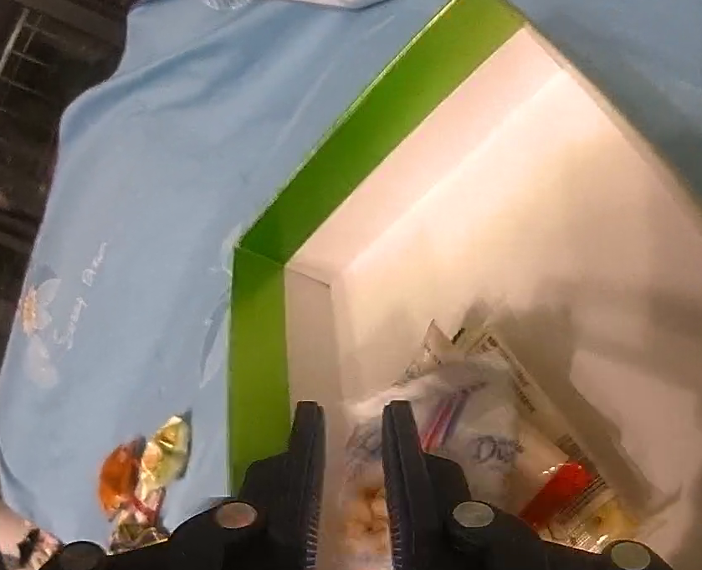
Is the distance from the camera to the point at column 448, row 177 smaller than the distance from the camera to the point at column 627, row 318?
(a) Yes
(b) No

(b) No

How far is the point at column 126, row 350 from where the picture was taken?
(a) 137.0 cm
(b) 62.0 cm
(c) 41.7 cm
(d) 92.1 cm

(b) 62.0 cm

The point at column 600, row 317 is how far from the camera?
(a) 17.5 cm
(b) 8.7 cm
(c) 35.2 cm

(a) 17.5 cm

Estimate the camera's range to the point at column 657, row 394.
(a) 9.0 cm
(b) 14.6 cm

(b) 14.6 cm

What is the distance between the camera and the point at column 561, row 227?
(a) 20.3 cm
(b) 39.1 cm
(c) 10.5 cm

(a) 20.3 cm

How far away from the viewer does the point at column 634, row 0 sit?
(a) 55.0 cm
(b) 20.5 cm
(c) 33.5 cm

(b) 20.5 cm

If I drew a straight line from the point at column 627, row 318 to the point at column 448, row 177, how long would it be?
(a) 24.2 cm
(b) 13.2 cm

(b) 13.2 cm

